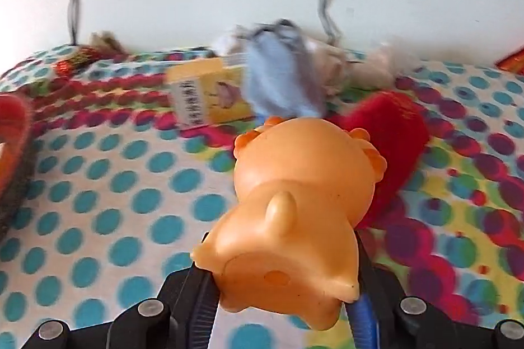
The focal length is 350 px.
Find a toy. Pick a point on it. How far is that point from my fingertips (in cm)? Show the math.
Where the fingertips would meet: pixel (283, 249), depth ≈ 12.9 cm
Toy: pixel (283, 252), depth ≈ 8.4 cm
Ahead = object depth - fingertip depth = 8.4 - 12.9 = -4.5 cm
Right of the fingertips ≈ 0.0 cm
Down from the fingertips ≈ -1.2 cm
Straight-line distance = √(ahead² + right² + down²) = √((-4.5)² + 0.0² + (-1.2)²) = 4.7 cm
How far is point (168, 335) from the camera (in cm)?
7.2
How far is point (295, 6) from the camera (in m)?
0.359
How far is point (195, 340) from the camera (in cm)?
7.4
